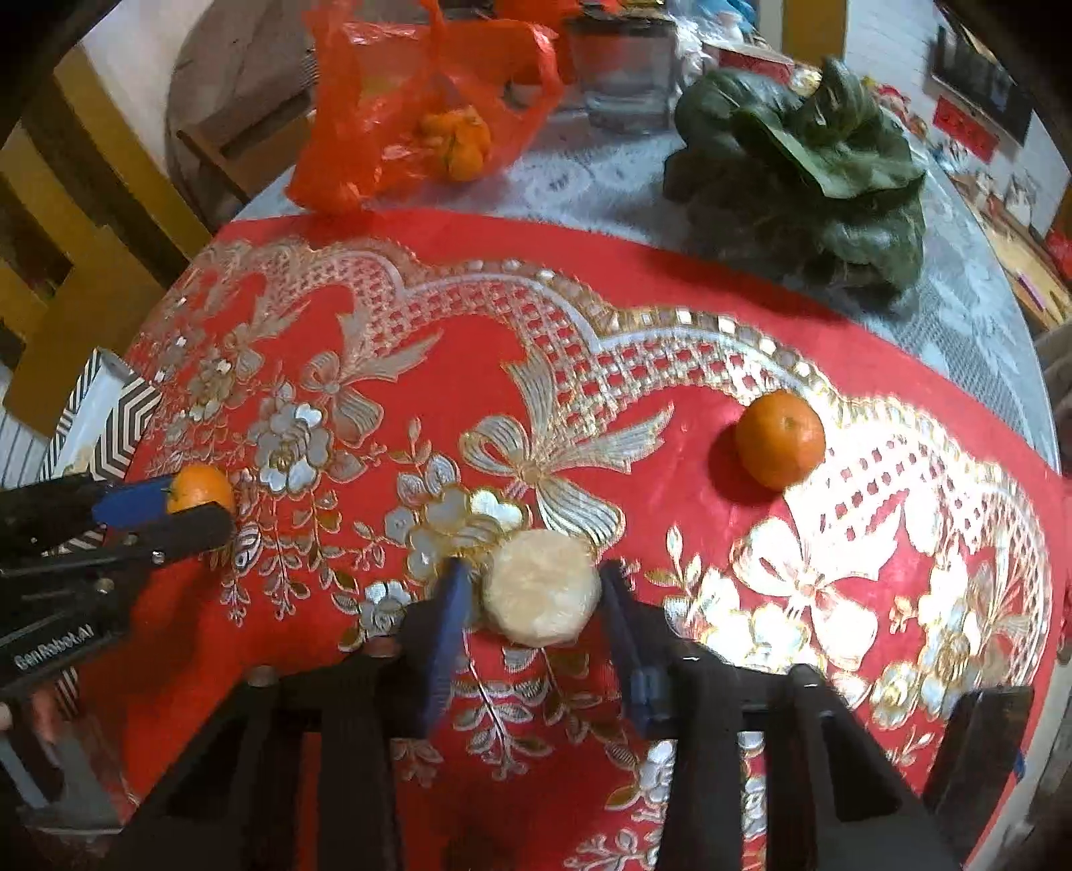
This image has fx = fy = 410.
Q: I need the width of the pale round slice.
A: 0.034 m
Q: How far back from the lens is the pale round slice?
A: 0.112 m
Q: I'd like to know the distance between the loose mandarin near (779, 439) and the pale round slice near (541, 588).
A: 0.086 m
